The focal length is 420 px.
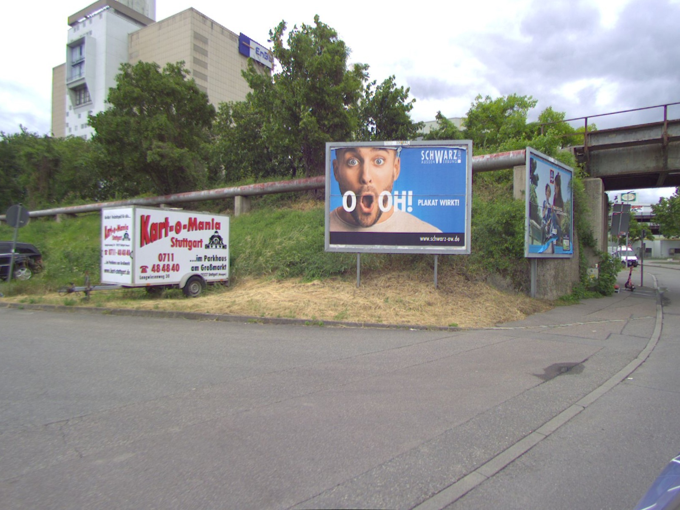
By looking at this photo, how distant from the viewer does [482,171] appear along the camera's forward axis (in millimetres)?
16187

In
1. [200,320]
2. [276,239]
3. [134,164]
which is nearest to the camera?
[200,320]

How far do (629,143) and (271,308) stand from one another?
49.4ft

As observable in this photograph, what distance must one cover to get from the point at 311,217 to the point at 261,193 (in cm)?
855

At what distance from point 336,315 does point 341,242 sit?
302 centimetres

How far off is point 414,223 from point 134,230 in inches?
274

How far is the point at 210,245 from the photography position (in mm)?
12137

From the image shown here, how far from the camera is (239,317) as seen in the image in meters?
8.65

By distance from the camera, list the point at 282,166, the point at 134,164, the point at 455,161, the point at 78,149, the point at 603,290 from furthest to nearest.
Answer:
1. the point at 78,149
2. the point at 282,166
3. the point at 134,164
4. the point at 603,290
5. the point at 455,161

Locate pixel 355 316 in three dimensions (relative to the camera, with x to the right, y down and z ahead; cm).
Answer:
(33, 122, 877)

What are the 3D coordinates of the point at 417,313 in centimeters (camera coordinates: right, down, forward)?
(167, 121, 915)

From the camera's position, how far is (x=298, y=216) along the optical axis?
16462mm

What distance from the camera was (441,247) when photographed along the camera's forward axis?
10.9m

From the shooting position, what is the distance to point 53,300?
397 inches

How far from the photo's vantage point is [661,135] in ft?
48.2

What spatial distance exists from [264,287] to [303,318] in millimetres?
3442

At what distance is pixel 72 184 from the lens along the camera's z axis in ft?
180

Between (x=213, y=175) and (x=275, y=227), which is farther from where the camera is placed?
(x=213, y=175)

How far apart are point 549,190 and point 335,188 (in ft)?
21.2

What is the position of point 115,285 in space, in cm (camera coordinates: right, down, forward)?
(-554, 73, 1053)

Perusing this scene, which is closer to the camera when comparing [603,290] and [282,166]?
[603,290]

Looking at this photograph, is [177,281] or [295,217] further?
[295,217]

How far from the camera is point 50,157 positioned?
40076 millimetres
